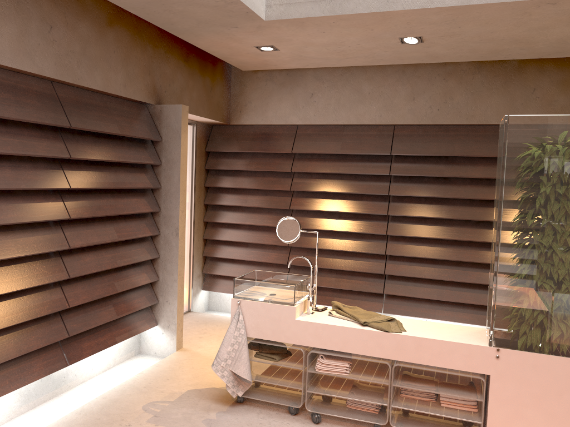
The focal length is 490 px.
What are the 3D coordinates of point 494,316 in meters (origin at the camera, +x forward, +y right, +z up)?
(2.57, 1.09, -0.53)

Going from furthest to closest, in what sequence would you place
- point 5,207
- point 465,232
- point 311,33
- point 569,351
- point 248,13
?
point 465,232 → point 311,33 → point 248,13 → point 5,207 → point 569,351

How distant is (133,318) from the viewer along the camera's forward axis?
386 cm

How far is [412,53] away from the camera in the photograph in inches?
158

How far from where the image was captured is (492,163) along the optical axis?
4396 millimetres

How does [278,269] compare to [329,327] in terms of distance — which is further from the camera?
[278,269]

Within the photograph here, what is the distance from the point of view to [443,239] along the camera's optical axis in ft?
15.1

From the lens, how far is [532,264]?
8.18 ft

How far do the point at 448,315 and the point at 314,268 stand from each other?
136 centimetres

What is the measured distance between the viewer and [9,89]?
2.73m

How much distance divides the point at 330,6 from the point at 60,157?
1931 mm

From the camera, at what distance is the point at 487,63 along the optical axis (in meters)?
4.37

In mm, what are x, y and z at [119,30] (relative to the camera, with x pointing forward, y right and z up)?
(3529, -1184, 1307)

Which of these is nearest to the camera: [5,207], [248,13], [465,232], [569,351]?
[569,351]

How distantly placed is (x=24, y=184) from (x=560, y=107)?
413 cm

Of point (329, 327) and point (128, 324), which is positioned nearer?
point (329, 327)

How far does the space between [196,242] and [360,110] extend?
7.13ft

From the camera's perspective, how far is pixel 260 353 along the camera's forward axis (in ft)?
10.2

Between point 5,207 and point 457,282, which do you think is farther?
point 457,282

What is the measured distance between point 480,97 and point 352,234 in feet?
5.64

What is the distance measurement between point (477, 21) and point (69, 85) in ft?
8.77

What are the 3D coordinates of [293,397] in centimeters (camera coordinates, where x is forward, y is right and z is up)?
(310, 5, -116)

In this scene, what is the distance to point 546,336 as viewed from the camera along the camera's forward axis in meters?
2.49
